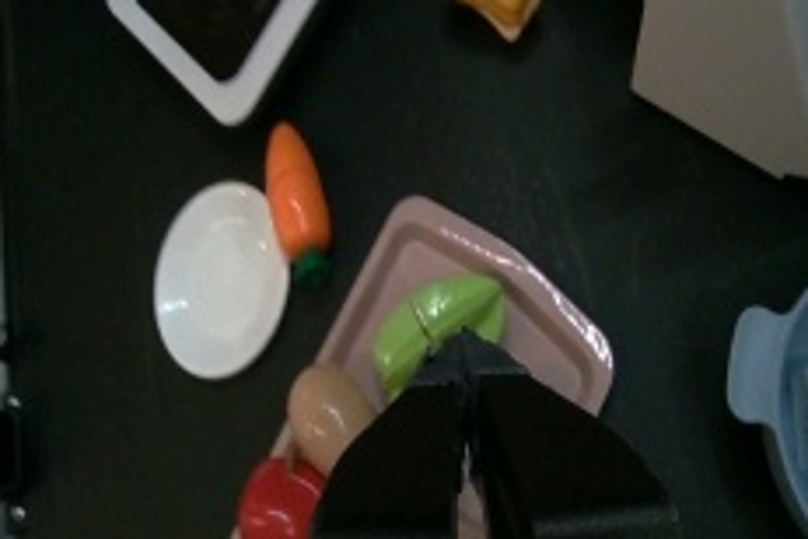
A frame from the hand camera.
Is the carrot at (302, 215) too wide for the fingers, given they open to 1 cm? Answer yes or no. Yes.
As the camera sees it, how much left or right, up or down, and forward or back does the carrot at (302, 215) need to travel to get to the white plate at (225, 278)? Left by 6.1 cm / down by 2.8 cm / forward by 3.6 cm.
